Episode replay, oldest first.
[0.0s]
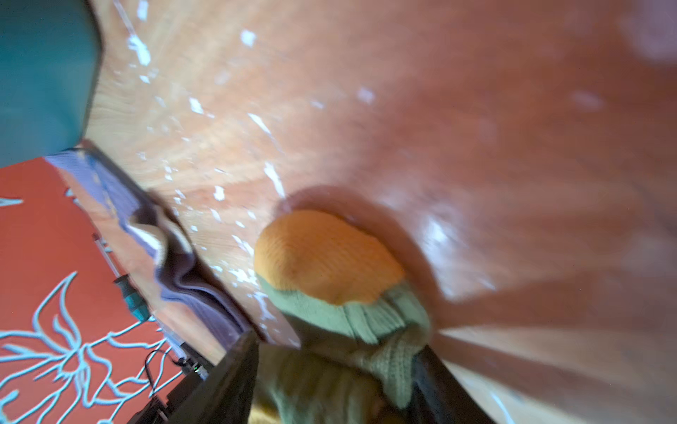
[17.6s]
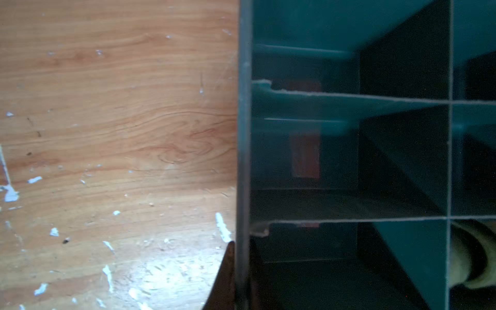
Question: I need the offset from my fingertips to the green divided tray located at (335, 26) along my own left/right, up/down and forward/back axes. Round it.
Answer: Right 7 centimeters / up 11 centimeters / forward 9 centimeters.

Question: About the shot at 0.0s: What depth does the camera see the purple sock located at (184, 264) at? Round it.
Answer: 20 centimeters.

